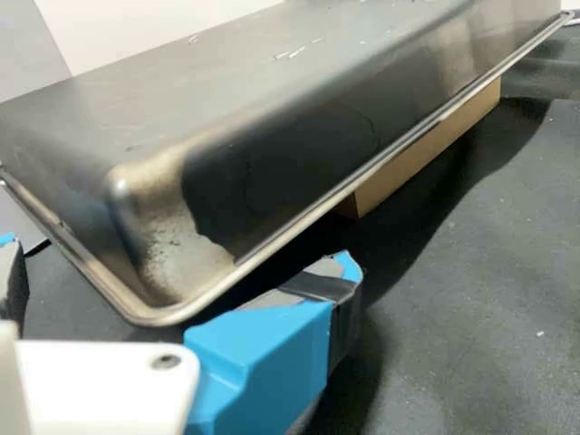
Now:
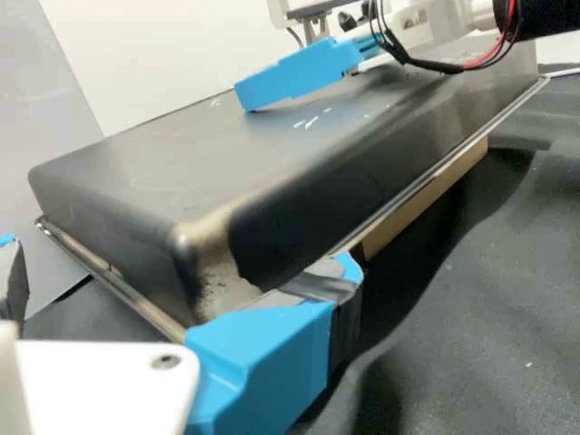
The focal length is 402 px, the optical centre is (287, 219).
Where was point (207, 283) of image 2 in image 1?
[155, 241]
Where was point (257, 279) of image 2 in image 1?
[222, 238]
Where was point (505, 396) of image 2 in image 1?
[510, 370]
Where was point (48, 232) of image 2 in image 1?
[4, 183]
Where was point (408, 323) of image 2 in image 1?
[402, 287]
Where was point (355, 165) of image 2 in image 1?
[346, 101]
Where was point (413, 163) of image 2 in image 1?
[416, 103]
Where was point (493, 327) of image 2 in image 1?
[499, 292]
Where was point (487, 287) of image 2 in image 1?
[493, 247]
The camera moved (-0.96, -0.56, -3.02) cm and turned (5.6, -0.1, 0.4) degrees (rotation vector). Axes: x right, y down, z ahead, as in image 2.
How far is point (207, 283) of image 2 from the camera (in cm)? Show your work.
Same point in image 1: (155, 241)
Lens distortion: small
With the camera's turn undone = (155, 241) rotated by (-5.6, 0.1, -0.4) degrees = (155, 282)
Shift in x = 155 − 207 = -52 px
Pixels from centre = 155 − 287 = -132 px
Depth = (focal length × move right − pixels from centre × move ahead) ÷ shift = (402 × (-0.96) − (-132) × (-3.02)) ÷ (-52) = (-385.92 − 398.64) ÷ (-52) = -784.56 ÷ (-52) = 15.1 cm
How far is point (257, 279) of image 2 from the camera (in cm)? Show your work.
Same point in image 1: (222, 238)
Lens distortion: small
With the camera's turn undone = (222, 238) rotated by (-5.6, 0.1, -0.4) degrees = (222, 278)
Shift in x = 222 − 257 = -35 px
Pixels from centre = 222 − 287 = -65 px
Depth = (focal length × move right − pixels from centre × move ahead) ÷ shift = (402 × (-0.96) − (-65) × (-3.02)) ÷ (-35) = (-385.92 − 196.3) ÷ (-35) = -582.22 ÷ (-35) = 16.6 cm
